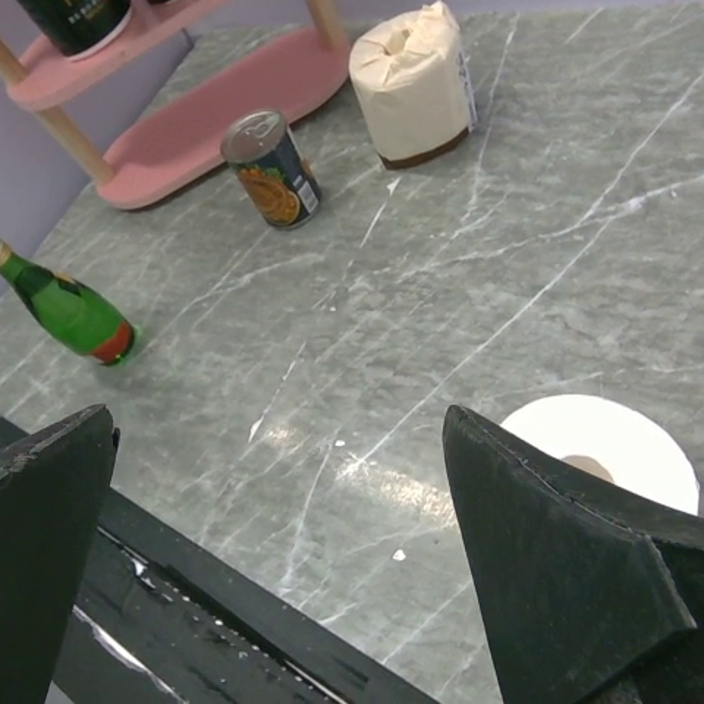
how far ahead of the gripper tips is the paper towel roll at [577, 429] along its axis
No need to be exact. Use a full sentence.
In the pointing direction, the distance still to close between the jaws and the paper towel roll at [577, 429] is 10cm.

